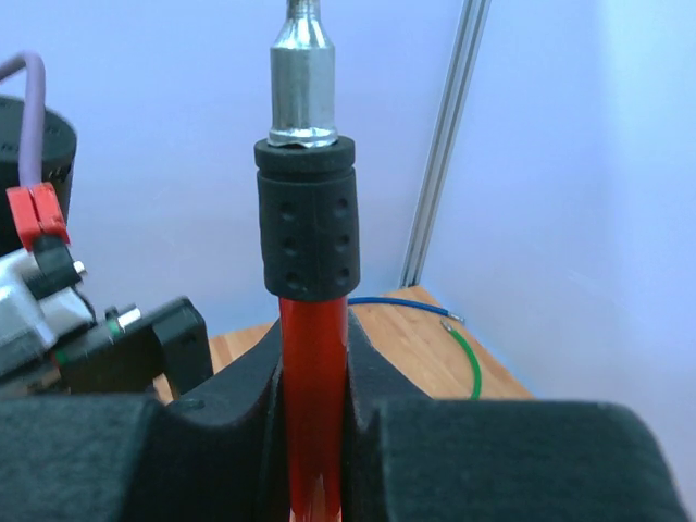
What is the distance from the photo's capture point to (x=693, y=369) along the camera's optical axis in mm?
582

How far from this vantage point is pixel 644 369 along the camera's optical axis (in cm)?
63.4

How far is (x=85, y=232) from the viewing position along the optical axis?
2.171 ft

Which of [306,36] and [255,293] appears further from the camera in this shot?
[255,293]

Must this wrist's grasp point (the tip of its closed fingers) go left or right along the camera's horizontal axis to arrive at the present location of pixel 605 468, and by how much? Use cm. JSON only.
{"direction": "right", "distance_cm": 2.5}

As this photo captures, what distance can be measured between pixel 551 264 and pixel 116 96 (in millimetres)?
671

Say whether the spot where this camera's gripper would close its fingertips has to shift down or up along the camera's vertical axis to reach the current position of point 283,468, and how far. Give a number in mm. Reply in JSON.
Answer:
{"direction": "down", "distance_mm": 23}

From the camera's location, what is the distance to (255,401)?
7.6 cm

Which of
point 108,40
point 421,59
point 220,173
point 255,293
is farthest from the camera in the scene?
point 255,293

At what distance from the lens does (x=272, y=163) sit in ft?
0.229

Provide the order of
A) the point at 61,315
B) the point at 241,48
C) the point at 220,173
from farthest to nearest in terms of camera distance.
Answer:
the point at 220,173
the point at 241,48
the point at 61,315

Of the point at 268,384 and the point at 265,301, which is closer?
the point at 268,384

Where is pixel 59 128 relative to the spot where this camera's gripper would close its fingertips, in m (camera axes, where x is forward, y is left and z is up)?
(0.072, 0.131, 0.082)

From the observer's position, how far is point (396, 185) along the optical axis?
903mm

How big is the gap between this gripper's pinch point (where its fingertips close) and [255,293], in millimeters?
739

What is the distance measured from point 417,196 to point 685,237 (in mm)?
476

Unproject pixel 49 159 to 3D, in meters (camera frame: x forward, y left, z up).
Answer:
(0.201, 0.131, 0.045)

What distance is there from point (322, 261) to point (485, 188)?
2.652 feet

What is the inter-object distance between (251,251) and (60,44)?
1.334ft

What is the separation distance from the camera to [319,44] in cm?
6.5

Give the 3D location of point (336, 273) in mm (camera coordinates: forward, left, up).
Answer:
(78, 2, -2)

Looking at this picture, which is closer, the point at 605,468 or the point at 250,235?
the point at 605,468

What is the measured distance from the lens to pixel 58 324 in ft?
0.509

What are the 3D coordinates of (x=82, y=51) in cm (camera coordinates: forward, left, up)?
(54.9, 31.9, 25.1)

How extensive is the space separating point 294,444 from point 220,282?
750 mm

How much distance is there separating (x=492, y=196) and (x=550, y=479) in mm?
838

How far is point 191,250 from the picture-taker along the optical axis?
761mm
